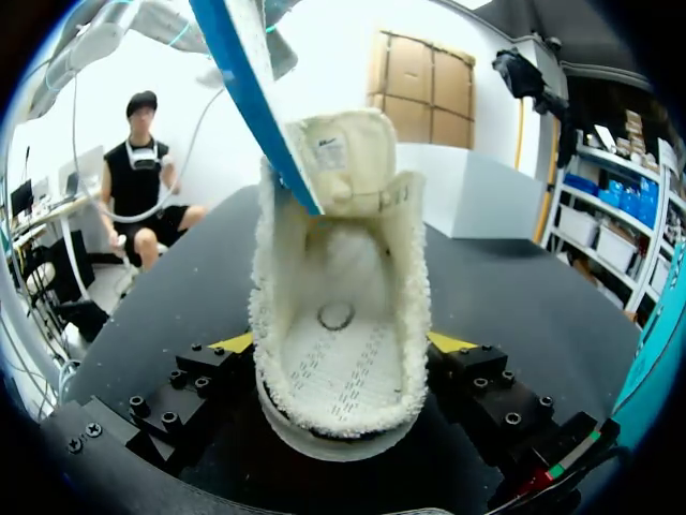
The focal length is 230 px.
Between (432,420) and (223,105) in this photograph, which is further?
(223,105)

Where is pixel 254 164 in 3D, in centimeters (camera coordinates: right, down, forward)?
(-58.2, -58.7, 134.9)

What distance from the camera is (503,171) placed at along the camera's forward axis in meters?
0.30

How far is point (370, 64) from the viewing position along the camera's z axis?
112.9 cm

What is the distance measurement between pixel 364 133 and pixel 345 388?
16.0cm

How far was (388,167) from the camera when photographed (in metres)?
0.15

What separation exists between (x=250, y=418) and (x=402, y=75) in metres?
1.66

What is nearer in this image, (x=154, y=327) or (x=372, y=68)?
(x=154, y=327)

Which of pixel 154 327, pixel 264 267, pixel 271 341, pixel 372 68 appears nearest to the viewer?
pixel 271 341

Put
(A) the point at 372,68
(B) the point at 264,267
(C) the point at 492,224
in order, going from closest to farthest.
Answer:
(B) the point at 264,267 → (C) the point at 492,224 → (A) the point at 372,68

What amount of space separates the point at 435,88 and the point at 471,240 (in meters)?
1.44

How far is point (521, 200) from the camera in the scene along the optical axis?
0.34 metres

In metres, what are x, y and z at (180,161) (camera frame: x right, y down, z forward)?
(-1.150, -0.652, 1.217)

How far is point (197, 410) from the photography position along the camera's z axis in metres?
0.05

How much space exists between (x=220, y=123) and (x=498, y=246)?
5.310 feet

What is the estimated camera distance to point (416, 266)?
3.64 inches

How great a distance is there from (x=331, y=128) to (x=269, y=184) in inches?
3.26

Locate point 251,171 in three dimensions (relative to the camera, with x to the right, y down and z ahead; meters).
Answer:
(-0.608, -0.549, 1.364)

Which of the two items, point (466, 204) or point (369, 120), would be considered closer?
point (369, 120)

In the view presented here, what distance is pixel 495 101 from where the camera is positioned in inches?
41.26

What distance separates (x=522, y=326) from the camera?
144 millimetres

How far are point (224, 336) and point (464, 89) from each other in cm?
190.7

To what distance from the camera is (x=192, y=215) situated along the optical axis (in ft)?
3.61
